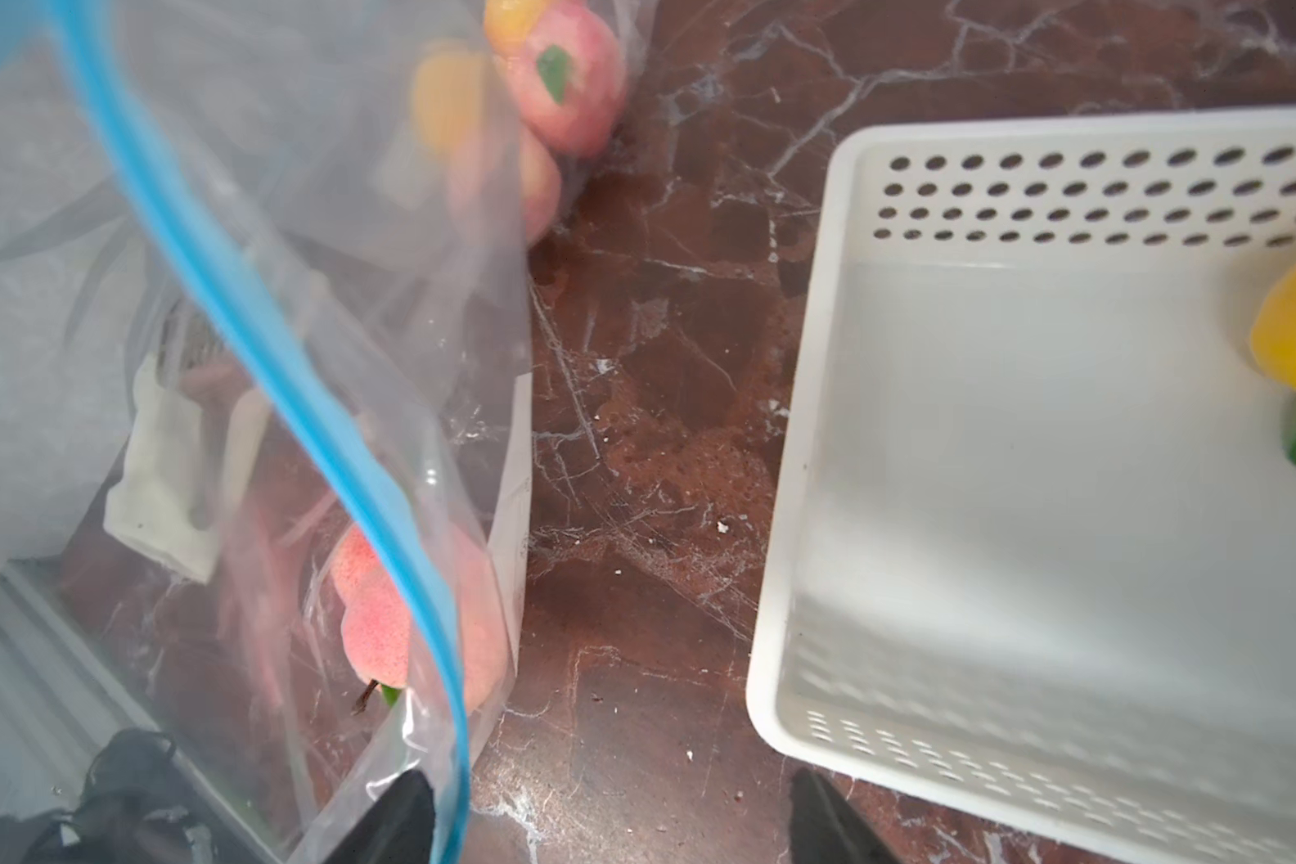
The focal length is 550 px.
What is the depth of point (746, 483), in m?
0.313
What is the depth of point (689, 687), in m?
0.299
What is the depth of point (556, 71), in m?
0.332
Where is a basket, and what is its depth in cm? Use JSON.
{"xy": [1085, 616], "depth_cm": 25.4}
